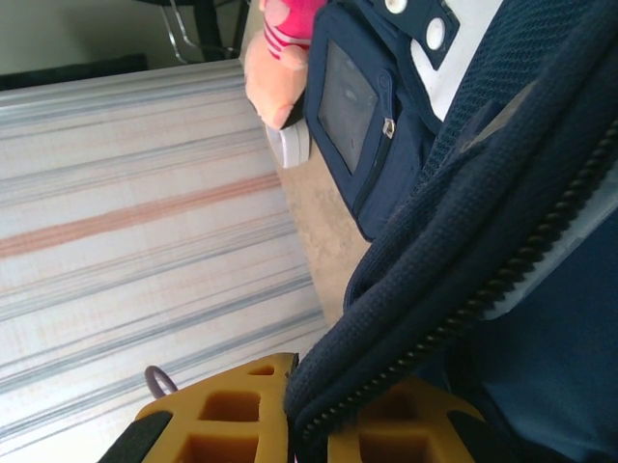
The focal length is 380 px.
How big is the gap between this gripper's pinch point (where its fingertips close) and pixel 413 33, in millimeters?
178

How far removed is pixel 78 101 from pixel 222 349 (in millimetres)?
553

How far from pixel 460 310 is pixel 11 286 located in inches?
32.10

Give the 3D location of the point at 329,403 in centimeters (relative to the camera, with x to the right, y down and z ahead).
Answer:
(0.3, 2.6, 5.6)

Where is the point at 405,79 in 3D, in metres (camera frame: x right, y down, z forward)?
(0.053, -0.084, 0.210)

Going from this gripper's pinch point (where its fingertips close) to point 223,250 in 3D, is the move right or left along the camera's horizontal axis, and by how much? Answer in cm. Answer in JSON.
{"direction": "left", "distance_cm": 17.8}

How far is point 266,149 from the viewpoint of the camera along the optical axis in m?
0.819

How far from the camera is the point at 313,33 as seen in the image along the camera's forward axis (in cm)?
30.6

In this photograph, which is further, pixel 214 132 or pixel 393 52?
pixel 214 132

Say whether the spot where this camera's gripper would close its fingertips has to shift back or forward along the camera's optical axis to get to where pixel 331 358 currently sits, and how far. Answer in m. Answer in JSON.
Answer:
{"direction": "back", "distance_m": 0.038}

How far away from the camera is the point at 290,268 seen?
79.8cm

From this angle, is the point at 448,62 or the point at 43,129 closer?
the point at 448,62

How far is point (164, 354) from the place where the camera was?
27.98 inches

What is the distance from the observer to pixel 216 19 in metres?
2.608

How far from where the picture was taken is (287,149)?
1.776 ft

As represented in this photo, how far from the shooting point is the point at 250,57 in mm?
446

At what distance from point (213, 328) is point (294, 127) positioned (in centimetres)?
43.5

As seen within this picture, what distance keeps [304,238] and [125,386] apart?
1.399 feet

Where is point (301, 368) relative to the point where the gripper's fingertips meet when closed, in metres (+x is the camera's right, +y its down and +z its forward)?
(-0.002, -0.014, -0.034)

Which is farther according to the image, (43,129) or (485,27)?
(43,129)

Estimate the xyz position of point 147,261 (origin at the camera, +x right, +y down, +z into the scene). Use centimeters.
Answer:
(-31.4, 6.0, 72.4)

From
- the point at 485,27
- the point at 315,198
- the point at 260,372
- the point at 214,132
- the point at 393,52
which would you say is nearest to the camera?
the point at 260,372

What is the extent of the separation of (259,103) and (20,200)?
0.520m

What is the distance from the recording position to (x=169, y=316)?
722 millimetres

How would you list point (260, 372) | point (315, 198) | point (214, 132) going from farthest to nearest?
point (214, 132) > point (315, 198) > point (260, 372)

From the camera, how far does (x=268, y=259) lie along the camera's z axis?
2.587 ft

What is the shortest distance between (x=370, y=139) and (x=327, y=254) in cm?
38.2
